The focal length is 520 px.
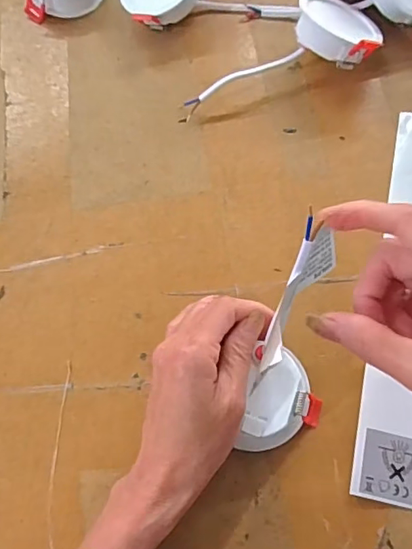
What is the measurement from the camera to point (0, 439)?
346 mm

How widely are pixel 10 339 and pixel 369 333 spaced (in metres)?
0.26

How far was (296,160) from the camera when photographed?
41.2 centimetres

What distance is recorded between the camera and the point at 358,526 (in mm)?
310

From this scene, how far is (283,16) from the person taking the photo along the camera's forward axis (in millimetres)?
466

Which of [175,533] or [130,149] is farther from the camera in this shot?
[130,149]

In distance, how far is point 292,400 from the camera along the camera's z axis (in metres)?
0.32

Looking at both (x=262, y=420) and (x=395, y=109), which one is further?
(x=395, y=109)

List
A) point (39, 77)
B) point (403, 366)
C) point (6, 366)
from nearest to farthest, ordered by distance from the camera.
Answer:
point (403, 366) < point (6, 366) < point (39, 77)

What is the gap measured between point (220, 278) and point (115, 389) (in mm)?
108

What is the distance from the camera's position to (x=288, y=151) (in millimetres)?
416

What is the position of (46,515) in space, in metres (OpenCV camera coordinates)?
(-0.102, 0.153, 0.326)

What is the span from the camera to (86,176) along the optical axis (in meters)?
0.42

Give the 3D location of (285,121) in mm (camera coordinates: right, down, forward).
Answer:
(65, -125, 426)

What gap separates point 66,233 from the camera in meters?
0.40

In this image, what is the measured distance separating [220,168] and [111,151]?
0.09 meters

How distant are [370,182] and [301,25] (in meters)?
0.14

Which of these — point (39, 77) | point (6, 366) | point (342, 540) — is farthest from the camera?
point (39, 77)

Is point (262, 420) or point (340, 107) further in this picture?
point (340, 107)

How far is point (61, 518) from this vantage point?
325 mm

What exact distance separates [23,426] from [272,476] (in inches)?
6.65

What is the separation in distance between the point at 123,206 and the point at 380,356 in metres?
0.24

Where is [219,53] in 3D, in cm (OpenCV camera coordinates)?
(1.2, -19.2, 45.4)
